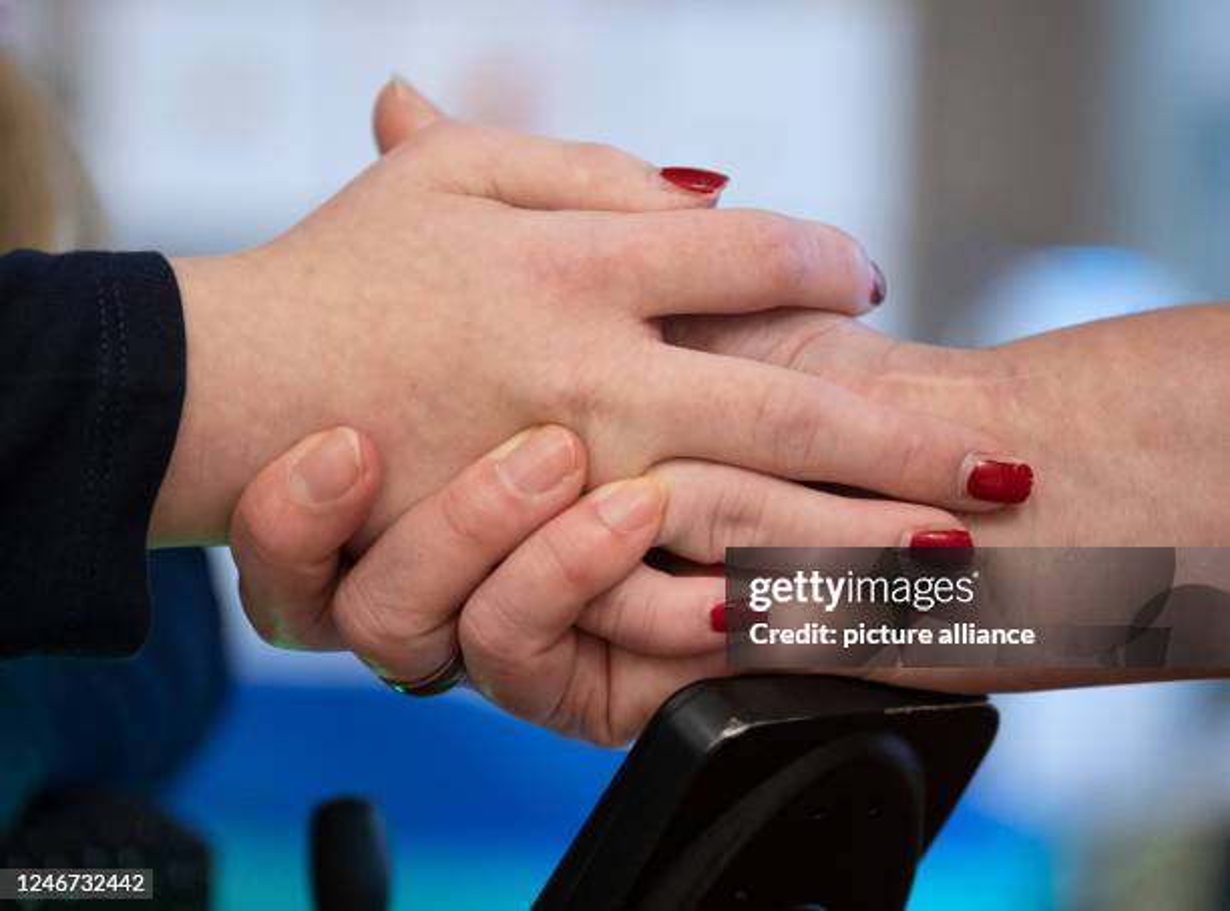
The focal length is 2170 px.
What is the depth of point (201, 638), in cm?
70.4
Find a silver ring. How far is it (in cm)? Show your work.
Location: (431, 680)
Edge pixels: (390, 688), (465, 670)
Size in pixels = √((465 − 390)² + (688 − 670)²) = 77 px
True size ≈ 1.7 cm
Distance = focal length × true size / size in pixels = 2170 × 1.7 / 77 = 47.9 cm
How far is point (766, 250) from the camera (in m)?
0.469
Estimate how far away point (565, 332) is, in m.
0.466
